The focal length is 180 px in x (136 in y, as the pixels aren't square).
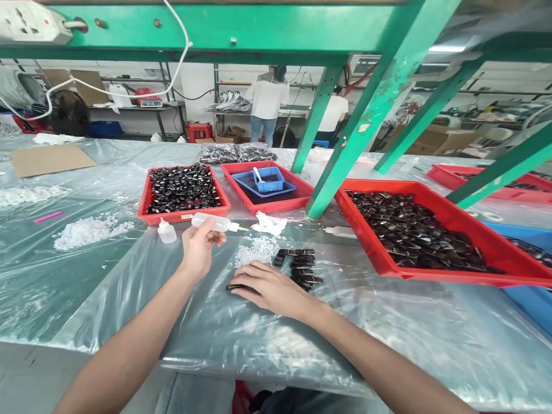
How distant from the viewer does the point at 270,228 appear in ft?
1.628

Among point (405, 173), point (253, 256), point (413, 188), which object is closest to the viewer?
point (253, 256)

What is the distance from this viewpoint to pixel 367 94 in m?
0.333

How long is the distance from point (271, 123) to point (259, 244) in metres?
2.558

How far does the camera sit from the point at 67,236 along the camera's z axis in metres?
0.351

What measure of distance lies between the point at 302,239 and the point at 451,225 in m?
0.349

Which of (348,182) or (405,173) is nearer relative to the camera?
(348,182)

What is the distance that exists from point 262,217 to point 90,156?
103.9 centimetres

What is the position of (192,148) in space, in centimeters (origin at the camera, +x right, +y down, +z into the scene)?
(-50.5, -47.2, 100.5)

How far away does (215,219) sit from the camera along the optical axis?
30.4 cm

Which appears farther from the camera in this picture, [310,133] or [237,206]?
[310,133]

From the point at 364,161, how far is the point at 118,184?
1118 millimetres

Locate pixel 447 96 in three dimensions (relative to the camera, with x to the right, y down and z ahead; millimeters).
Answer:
(487, -432, 663)

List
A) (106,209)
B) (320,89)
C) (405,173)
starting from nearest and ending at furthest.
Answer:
(106,209) → (320,89) → (405,173)

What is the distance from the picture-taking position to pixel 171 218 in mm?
468

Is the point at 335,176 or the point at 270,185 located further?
the point at 270,185

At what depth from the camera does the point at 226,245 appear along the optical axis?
1.415 ft

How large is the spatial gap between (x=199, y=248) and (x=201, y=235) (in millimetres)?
26

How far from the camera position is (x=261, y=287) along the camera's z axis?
0.296 meters

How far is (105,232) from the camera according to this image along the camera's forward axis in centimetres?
38.5

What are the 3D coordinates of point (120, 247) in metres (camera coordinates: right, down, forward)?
(-0.371, 0.134, 0.361)

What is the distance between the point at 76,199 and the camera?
47.6 cm

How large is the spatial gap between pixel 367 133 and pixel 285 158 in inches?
25.60
